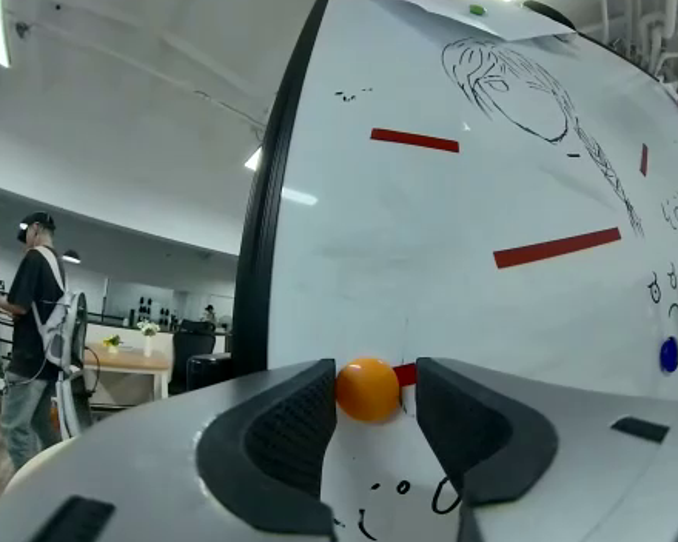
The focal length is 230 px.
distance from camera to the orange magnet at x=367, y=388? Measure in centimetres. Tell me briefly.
Estimated at 11.8 cm.
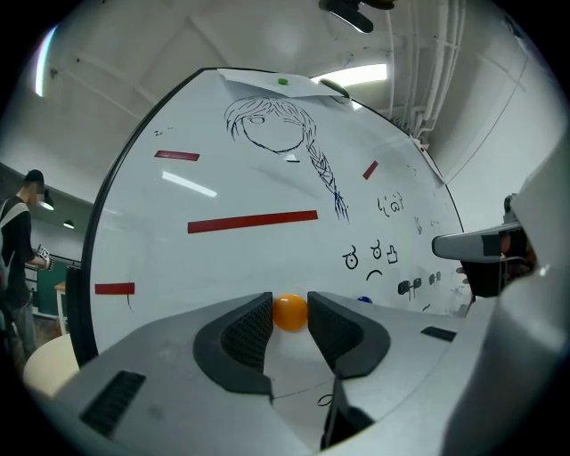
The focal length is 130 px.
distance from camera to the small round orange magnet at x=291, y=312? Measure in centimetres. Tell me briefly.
Estimated at 9.9 cm.
